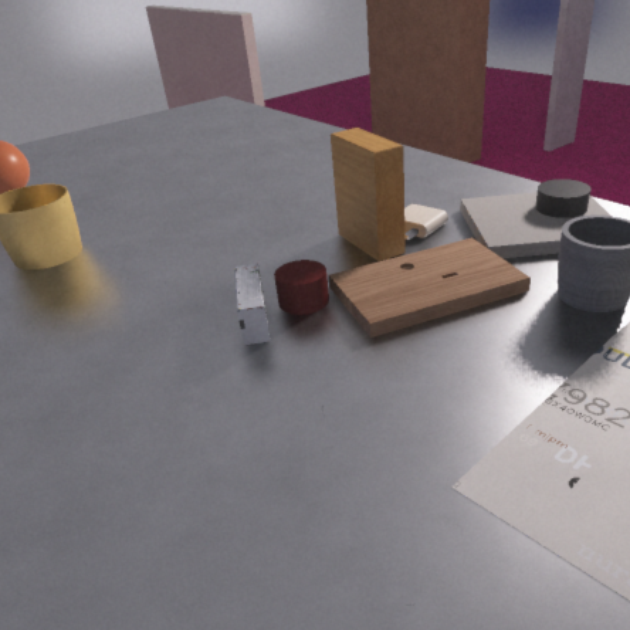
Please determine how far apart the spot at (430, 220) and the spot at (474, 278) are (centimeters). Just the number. 11
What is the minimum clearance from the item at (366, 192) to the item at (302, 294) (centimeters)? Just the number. 7
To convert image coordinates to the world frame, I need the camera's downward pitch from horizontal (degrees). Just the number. 32
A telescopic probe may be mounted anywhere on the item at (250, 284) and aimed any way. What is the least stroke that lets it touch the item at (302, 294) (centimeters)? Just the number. 1
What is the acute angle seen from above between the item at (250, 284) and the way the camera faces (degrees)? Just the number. 5
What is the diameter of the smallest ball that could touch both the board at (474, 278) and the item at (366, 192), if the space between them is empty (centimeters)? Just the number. 2
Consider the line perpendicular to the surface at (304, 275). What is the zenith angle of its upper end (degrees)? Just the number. 1
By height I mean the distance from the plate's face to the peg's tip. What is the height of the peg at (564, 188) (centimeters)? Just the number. 2
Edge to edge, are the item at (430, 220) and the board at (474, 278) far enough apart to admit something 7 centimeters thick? No
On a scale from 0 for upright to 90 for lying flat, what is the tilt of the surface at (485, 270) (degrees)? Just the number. 90
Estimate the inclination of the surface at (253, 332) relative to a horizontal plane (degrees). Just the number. 90
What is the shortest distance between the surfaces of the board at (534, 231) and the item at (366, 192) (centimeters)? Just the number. 7
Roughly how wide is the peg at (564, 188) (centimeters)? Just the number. 5
